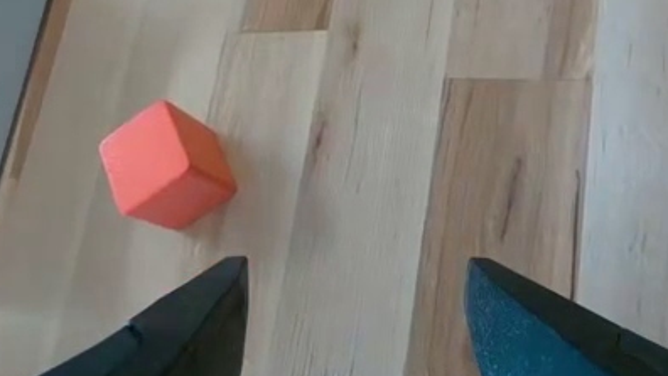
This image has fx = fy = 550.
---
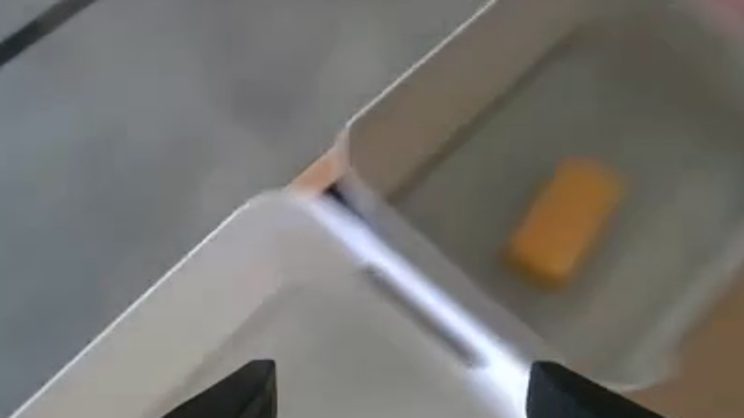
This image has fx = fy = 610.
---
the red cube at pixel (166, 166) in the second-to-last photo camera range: 0.174m
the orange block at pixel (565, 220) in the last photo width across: 0.033m
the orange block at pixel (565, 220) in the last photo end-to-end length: 0.066m
